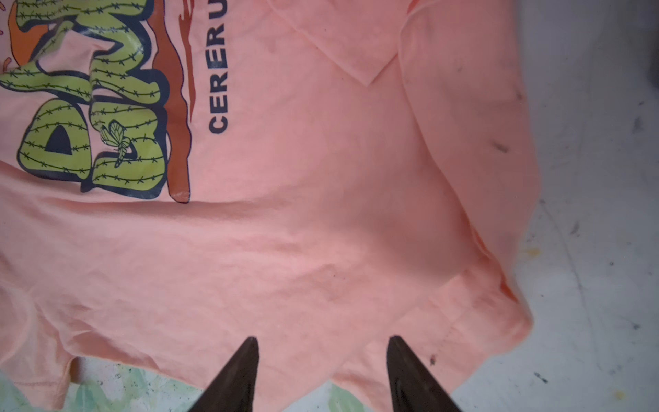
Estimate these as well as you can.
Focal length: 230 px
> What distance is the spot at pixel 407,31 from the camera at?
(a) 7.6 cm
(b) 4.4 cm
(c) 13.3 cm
c
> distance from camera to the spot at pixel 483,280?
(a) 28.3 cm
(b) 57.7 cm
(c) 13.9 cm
c
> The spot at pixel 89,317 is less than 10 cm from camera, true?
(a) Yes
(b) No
b
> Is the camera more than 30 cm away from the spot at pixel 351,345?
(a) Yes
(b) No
b
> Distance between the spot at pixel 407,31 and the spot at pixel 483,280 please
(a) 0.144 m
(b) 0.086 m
a
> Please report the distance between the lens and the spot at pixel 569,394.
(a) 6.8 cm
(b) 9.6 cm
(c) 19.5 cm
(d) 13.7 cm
d
